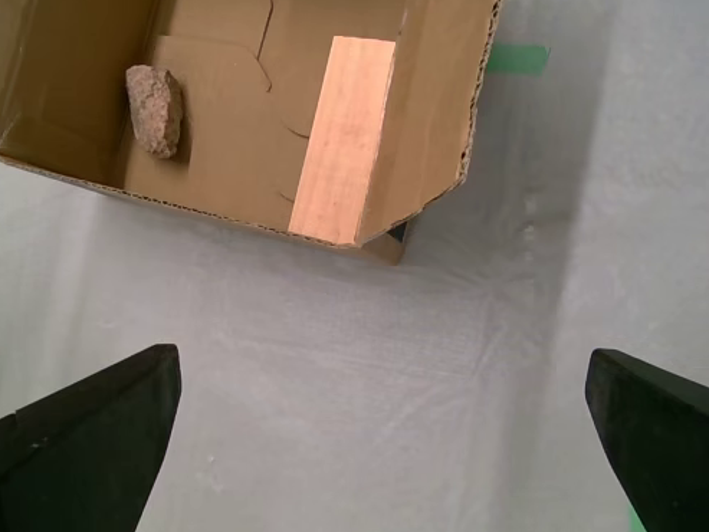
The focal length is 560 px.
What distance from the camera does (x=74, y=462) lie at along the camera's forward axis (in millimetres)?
70

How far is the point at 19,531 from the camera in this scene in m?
0.060

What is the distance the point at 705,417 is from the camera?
0.256 feet

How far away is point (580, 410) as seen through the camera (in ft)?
1.073

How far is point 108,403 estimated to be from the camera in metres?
0.078

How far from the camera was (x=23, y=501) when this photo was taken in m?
0.060

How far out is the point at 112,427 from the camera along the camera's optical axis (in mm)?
79

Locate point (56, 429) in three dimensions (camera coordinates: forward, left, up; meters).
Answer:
(0.068, 0.037, -0.020)

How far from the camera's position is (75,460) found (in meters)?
0.070

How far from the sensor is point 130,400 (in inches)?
3.30
